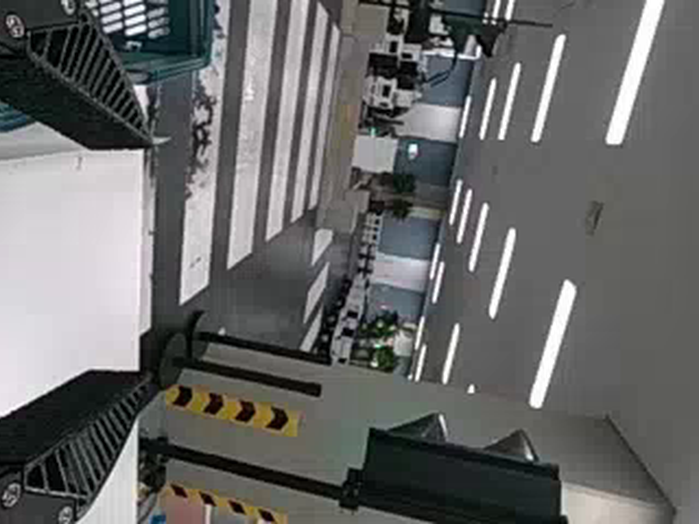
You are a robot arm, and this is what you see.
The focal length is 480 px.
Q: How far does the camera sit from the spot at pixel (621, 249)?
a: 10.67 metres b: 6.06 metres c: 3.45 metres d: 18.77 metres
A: c: 3.45 metres
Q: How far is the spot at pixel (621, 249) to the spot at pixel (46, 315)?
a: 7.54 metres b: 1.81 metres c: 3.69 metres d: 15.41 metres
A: c: 3.69 metres
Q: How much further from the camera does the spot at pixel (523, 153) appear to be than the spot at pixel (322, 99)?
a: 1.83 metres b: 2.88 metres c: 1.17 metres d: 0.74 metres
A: c: 1.17 metres
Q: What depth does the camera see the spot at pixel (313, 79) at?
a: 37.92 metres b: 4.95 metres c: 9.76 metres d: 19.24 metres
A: b: 4.95 metres
